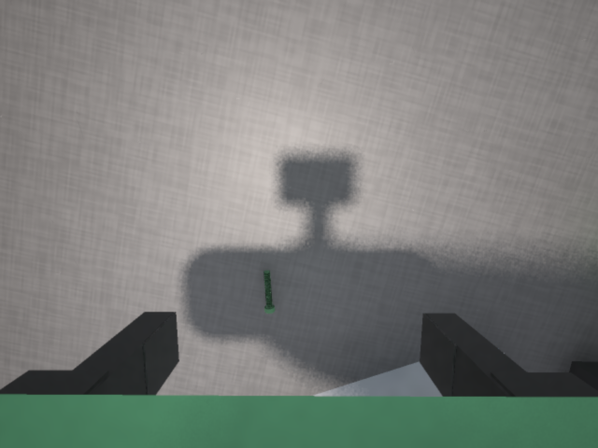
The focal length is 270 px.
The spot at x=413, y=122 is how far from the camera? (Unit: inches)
7.3 in or so.
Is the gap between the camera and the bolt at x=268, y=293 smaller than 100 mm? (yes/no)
no
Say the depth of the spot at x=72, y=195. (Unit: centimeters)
The spot at x=72, y=195 sits about 18.9 cm away.
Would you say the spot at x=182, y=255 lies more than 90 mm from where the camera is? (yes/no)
yes
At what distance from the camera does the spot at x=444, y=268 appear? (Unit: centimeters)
I'd say 20.4 cm.
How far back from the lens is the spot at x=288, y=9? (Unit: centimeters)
Approximately 17.1 cm.
